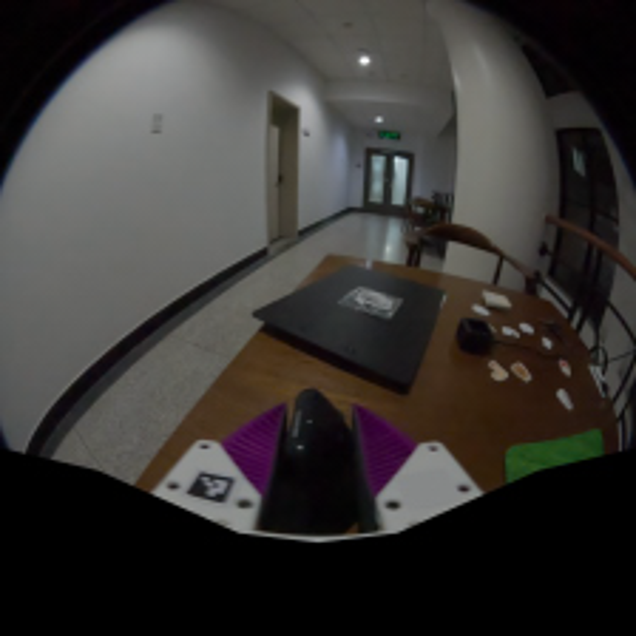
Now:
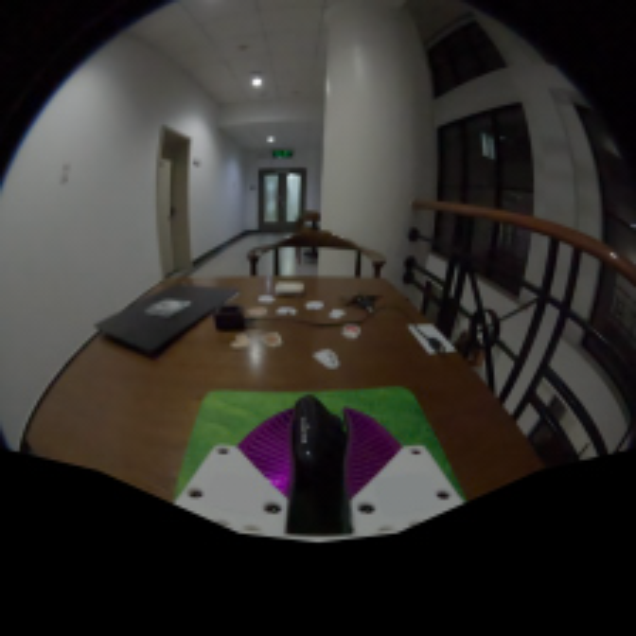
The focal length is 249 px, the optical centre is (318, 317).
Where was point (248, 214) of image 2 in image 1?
[353, 191]
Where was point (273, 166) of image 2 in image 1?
[380, 146]
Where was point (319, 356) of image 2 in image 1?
[559, 395]
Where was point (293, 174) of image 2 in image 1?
[400, 157]
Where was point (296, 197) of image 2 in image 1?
[403, 181]
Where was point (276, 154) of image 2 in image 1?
[383, 135]
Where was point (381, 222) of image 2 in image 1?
[519, 230]
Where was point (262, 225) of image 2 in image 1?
[367, 204]
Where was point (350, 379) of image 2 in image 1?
[580, 422]
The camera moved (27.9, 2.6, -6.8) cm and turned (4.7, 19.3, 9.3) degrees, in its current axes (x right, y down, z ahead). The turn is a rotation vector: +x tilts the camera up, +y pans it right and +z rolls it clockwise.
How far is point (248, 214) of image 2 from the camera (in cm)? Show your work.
In image 1: (353, 191)
Lens distortion: too large to triangulate
Depth ≈ 638.8 cm
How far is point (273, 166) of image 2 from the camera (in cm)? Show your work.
In image 1: (380, 146)
Lens distortion: too large to triangulate
Depth ≈ 585.4 cm
